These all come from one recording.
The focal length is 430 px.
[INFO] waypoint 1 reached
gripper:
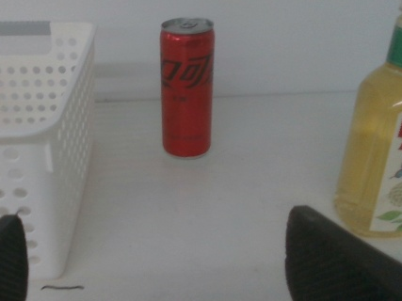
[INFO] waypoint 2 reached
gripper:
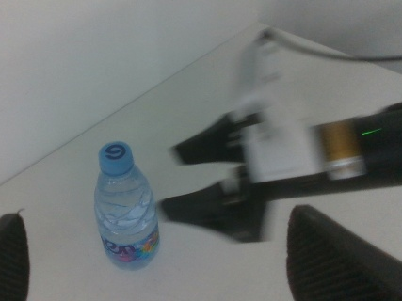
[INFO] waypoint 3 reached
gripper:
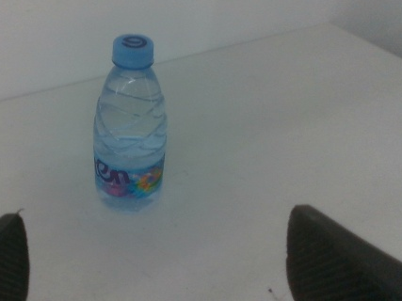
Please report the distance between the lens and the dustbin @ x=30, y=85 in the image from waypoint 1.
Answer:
Depth: 49.4 cm.
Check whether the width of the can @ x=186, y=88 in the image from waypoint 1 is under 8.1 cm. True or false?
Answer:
True.
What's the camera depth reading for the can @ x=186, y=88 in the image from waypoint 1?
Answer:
About 43.7 cm.
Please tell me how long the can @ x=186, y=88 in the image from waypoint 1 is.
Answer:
I'd say 15.2 cm.
